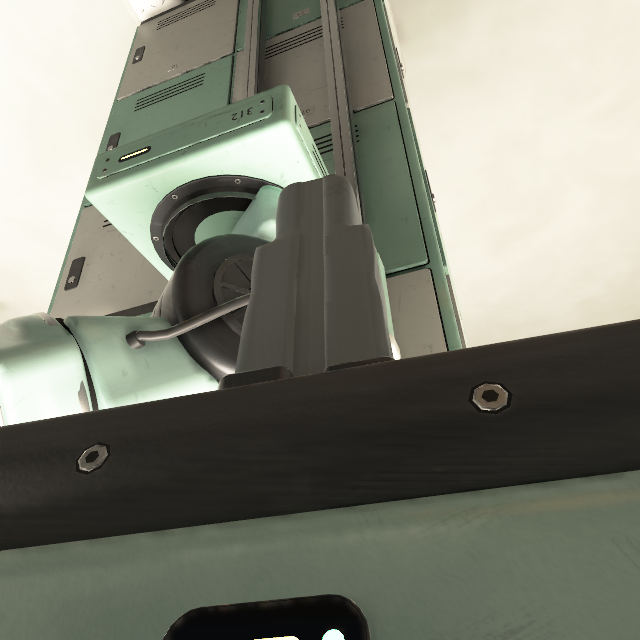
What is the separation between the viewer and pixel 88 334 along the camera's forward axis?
0.28m

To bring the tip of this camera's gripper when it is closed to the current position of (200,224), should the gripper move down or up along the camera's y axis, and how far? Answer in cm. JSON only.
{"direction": "up", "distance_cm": 4.5}

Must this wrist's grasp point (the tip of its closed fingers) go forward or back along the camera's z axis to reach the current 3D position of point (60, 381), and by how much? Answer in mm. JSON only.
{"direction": "forward", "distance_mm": 109}

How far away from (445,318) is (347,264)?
0.42 m

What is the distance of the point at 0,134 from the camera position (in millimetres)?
1635

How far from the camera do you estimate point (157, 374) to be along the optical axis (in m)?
0.29

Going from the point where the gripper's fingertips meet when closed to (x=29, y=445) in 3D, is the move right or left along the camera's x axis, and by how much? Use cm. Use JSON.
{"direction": "left", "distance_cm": 4.1}

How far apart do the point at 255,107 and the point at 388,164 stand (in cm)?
31.2

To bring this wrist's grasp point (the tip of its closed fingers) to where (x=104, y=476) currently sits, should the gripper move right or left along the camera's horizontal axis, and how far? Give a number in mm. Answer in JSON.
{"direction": "left", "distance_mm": 27}

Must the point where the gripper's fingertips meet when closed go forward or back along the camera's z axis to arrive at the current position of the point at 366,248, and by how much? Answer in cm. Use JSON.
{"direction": "back", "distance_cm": 3.9}

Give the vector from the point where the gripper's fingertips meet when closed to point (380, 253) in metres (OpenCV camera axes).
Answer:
(0.067, -0.042, 0.425)

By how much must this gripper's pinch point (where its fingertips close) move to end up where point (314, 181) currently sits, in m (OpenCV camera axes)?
(-0.002, -0.006, -0.008)

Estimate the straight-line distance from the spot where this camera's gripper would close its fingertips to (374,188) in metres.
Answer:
0.50

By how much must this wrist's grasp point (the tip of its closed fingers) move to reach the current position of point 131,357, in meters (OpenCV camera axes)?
(-0.104, 0.053, 0.136)

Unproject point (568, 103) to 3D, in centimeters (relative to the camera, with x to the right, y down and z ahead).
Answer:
(78.2, -68.1, 163.0)

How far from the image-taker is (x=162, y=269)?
0.46m

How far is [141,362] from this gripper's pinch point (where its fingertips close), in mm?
179

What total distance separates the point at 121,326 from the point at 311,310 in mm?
222

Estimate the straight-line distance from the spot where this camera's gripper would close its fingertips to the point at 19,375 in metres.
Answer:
0.18

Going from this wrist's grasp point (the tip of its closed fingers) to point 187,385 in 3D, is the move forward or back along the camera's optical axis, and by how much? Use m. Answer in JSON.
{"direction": "forward", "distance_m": 0.147}
